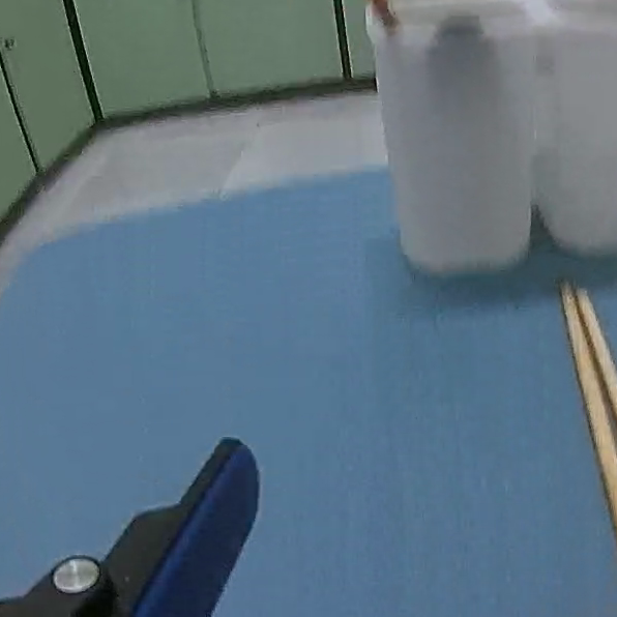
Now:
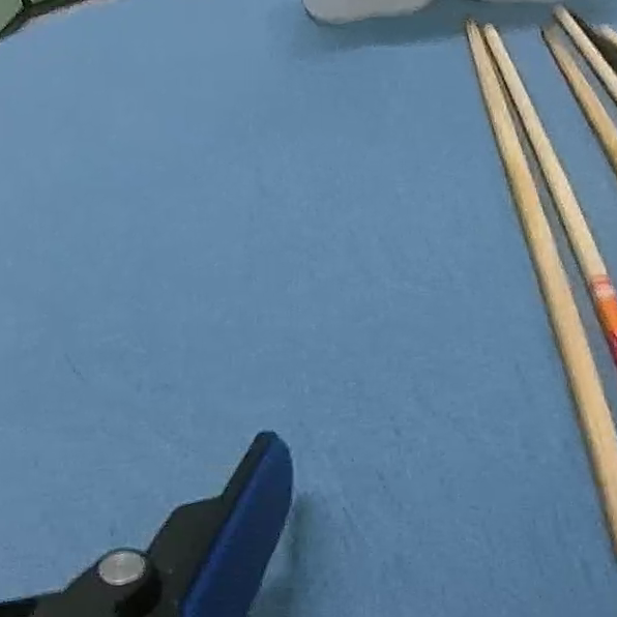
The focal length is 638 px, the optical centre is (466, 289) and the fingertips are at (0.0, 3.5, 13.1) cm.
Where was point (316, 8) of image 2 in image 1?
[411, 251]
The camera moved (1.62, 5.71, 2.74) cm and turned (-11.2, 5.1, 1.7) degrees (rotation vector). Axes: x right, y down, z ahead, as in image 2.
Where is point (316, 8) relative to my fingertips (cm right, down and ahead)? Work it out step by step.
Match in image 1: (411, 251)
Lens distortion: too large to triangulate
Depth: about 27.5 cm
Right of the camera: about -7.1 cm
Down from the camera: about -13.3 cm
Offset = (right, down, depth) - fingertips = (-7.1, -13.3, 27.5) - (0.0, 3.5, 13.1) = (-7.1, -16.8, 14.4) cm
Between the fingers? no
